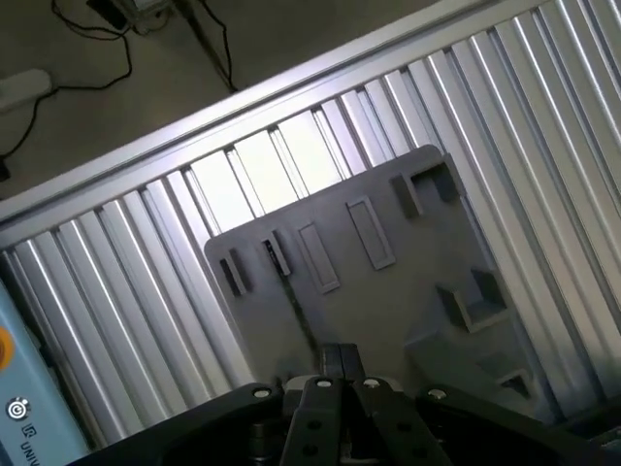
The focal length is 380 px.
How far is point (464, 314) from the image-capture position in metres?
0.272

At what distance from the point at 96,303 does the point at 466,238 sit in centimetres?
31.1

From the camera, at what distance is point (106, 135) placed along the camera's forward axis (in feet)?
3.858

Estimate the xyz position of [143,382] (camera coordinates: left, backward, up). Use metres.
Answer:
(0.139, -0.317, -0.122)

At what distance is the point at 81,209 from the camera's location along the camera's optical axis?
31.6 cm

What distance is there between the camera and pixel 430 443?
0.254ft

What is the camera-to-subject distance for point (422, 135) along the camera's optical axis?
31.7 centimetres

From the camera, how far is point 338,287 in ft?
1.014

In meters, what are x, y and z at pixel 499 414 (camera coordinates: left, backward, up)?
(-0.046, -0.091, -0.043)

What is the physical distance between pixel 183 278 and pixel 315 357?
127 millimetres

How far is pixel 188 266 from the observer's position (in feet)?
1.040

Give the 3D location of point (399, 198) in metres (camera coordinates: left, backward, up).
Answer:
(-0.072, -0.307, 0.031)

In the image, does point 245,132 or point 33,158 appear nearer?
point 245,132

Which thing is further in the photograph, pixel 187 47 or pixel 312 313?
pixel 187 47

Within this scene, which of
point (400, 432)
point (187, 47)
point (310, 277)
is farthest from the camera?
point (187, 47)

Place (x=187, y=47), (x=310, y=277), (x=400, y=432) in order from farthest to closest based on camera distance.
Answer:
(x=187, y=47) → (x=310, y=277) → (x=400, y=432)

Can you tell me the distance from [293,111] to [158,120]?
100.3 cm

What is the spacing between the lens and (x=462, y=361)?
9.62 inches

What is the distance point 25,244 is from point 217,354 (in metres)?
0.185

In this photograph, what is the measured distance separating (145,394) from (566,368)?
1.167 feet

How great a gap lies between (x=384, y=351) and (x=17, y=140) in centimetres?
136.2

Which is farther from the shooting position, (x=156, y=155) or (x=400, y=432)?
(x=156, y=155)

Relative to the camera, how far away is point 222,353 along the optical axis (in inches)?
12.52
